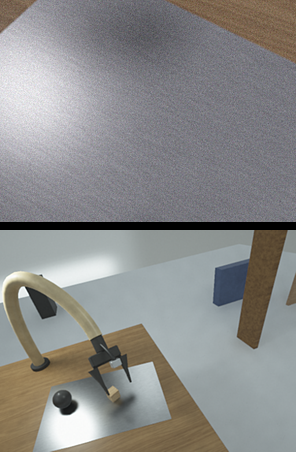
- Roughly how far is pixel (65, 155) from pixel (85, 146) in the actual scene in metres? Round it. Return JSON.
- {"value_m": 0.01}
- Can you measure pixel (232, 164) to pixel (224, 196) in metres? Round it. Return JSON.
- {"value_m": 0.02}
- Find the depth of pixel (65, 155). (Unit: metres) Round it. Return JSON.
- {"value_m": 0.16}
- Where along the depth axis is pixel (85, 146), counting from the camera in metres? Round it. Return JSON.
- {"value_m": 0.16}
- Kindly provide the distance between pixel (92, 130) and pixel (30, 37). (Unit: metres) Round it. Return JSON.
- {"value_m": 0.08}
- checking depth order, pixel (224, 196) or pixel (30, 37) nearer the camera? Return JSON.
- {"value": "pixel (224, 196)"}
